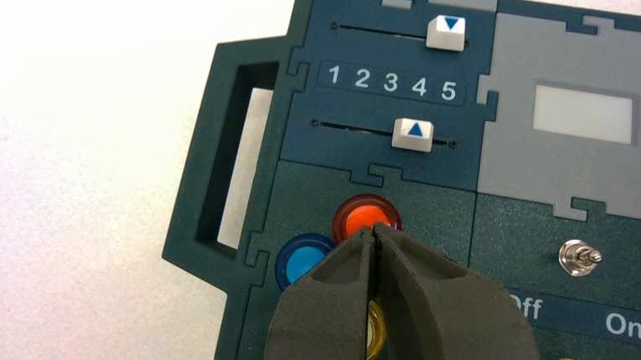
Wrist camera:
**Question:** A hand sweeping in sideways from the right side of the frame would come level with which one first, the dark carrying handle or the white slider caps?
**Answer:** the white slider caps

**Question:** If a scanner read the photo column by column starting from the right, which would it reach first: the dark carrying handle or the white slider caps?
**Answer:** the white slider caps

